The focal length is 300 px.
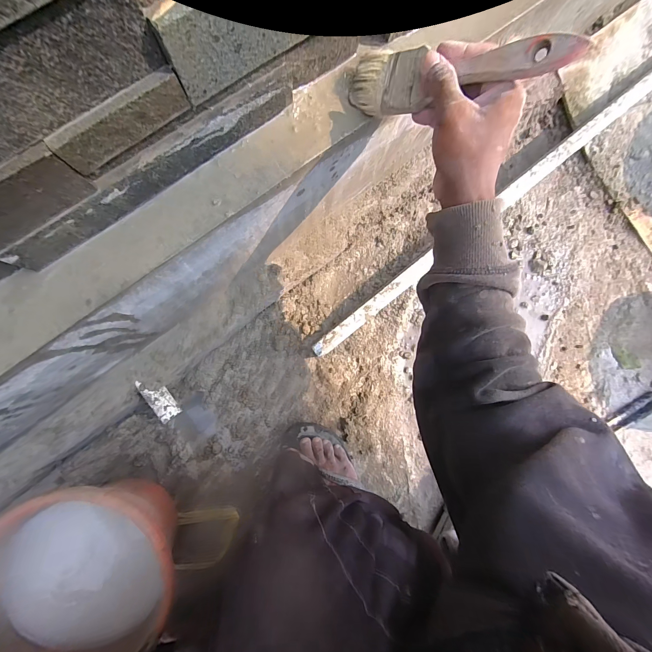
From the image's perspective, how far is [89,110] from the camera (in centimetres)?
20.7

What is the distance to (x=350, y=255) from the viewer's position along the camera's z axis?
1.884ft

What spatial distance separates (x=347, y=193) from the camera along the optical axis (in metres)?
0.48

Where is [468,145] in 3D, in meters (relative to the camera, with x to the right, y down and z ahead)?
(0.116, -0.147, 0.244)

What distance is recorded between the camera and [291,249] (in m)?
0.50

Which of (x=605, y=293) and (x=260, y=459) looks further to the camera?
(x=605, y=293)

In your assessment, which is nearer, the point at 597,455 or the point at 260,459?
the point at 597,455

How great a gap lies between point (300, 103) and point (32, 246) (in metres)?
0.28

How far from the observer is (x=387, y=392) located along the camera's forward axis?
0.56 metres

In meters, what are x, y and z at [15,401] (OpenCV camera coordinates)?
(-0.349, 0.085, 0.338)

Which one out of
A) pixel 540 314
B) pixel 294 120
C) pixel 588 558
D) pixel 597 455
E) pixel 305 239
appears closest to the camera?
pixel 588 558

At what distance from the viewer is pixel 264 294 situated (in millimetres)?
499

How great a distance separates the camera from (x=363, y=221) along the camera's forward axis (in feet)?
1.73

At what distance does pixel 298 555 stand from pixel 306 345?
39.3cm

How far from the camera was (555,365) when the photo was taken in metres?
0.58

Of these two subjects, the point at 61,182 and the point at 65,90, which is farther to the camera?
the point at 61,182

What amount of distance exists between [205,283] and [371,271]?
12.12 inches

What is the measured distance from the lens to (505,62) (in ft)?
0.77

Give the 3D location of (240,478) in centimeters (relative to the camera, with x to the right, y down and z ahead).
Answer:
(-15.1, 27.0, 53.2)

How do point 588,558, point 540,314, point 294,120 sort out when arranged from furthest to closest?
1. point 540,314
2. point 294,120
3. point 588,558

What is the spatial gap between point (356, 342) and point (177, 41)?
0.45 meters

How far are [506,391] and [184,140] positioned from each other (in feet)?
1.21

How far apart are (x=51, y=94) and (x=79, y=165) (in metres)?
0.05
